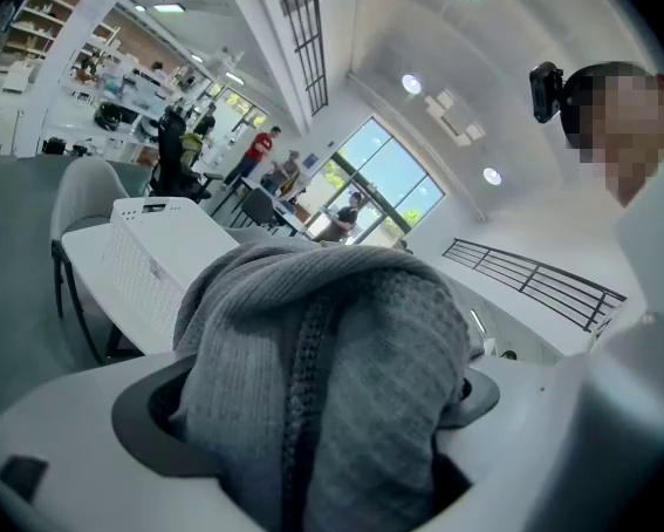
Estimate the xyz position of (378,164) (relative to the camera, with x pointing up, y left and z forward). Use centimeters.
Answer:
(323.3, -154.5, 513.5)

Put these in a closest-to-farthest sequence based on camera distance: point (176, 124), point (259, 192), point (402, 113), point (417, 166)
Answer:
1. point (176, 124)
2. point (259, 192)
3. point (402, 113)
4. point (417, 166)

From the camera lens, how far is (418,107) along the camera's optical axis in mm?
3728

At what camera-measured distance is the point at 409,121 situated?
13.541ft

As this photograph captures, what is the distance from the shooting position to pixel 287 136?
4668mm

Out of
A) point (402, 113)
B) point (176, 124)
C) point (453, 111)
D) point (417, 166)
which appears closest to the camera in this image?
point (176, 124)

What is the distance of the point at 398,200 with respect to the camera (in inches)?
213.18

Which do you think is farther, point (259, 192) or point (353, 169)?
point (353, 169)

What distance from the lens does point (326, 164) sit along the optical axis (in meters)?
5.152

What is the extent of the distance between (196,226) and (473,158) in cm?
652.2

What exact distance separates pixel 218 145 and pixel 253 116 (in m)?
1.573

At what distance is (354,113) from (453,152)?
129.55 inches

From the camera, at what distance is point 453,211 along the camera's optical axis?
17.132ft

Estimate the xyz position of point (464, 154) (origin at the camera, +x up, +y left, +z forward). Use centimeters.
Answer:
(320.6, -395.3, 402.6)

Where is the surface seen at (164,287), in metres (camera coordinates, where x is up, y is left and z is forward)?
(-0.043, 0.299, 0.242)

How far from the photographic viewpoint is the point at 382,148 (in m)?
4.983

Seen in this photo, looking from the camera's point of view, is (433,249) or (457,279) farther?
(433,249)

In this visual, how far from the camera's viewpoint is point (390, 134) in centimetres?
482.3

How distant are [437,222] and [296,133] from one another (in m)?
5.365

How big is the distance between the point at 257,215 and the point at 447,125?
4611 mm

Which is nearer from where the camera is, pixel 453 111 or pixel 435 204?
pixel 453 111

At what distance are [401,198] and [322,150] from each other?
2.936 meters

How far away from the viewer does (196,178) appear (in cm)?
138.1
